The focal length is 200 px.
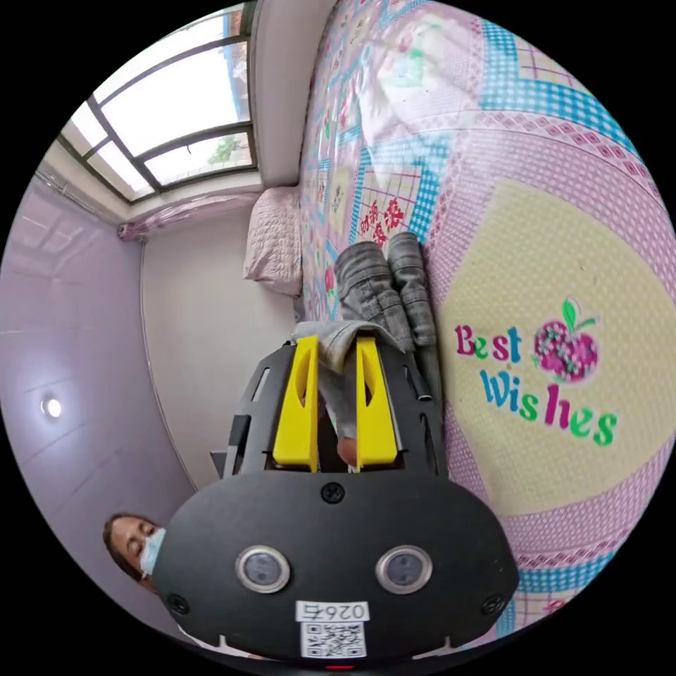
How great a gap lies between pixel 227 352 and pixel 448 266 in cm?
219.5

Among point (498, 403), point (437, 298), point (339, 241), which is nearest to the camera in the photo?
point (498, 403)

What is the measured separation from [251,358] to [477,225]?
217.8cm

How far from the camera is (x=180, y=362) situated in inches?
71.47

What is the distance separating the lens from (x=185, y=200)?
115.5 cm

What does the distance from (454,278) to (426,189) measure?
9.5 cm

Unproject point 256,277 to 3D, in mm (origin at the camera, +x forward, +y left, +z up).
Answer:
(1536, 651, 550)

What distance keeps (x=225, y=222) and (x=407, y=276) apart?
2150mm

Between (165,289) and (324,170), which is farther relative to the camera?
(165,289)

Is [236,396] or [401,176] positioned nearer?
[401,176]

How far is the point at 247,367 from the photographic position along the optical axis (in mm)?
2040

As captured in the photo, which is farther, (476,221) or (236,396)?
(236,396)

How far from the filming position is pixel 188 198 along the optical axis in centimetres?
114.5

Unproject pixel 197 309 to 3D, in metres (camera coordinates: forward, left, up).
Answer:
(1.769, 1.424, 0.351)

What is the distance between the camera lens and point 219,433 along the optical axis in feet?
6.844

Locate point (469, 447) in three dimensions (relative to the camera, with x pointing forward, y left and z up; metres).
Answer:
(0.128, -0.109, -0.085)

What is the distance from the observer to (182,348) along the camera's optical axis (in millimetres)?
1801

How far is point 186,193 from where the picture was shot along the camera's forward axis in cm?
112.8

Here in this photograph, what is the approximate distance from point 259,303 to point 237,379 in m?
0.871

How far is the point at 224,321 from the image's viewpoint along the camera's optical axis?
186.8 centimetres

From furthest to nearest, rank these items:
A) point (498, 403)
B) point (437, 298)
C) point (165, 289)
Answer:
1. point (165, 289)
2. point (437, 298)
3. point (498, 403)

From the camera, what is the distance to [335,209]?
1.487 ft

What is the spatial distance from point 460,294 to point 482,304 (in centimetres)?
2.4
